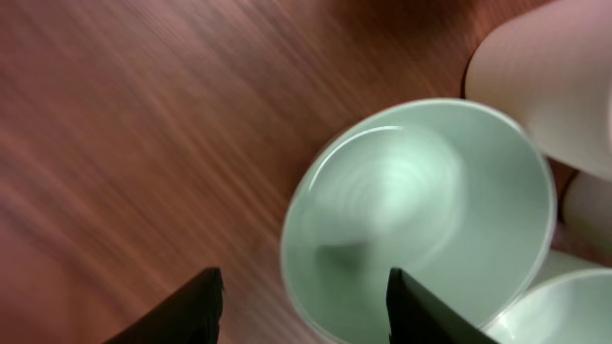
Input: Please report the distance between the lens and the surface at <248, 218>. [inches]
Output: 6.6 inches
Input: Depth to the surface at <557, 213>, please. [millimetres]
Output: 189 millimetres
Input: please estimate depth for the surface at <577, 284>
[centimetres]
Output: 18.6 centimetres
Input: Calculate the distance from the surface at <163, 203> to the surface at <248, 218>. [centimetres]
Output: 4.4 centimetres
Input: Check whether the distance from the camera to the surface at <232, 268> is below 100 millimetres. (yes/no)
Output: no
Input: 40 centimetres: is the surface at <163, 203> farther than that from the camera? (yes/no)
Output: no
